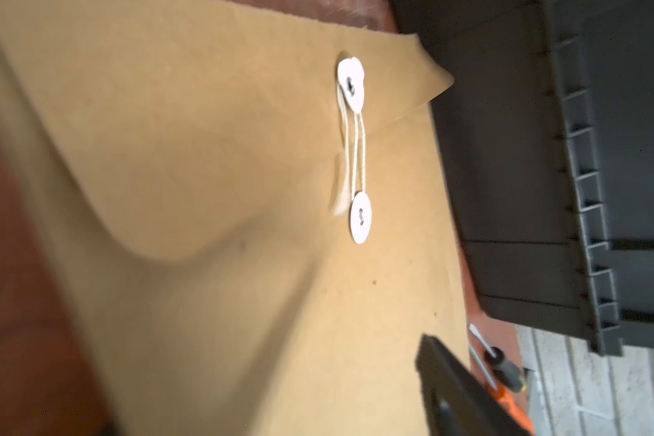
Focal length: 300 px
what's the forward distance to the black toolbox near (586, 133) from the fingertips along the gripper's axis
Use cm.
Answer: 13 centimetres
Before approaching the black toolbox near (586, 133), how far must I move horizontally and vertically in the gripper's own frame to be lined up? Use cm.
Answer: 18 centimetres to the right / 2 centimetres up
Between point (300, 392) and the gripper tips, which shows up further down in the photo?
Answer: point (300, 392)
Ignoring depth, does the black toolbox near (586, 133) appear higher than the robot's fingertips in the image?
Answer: yes
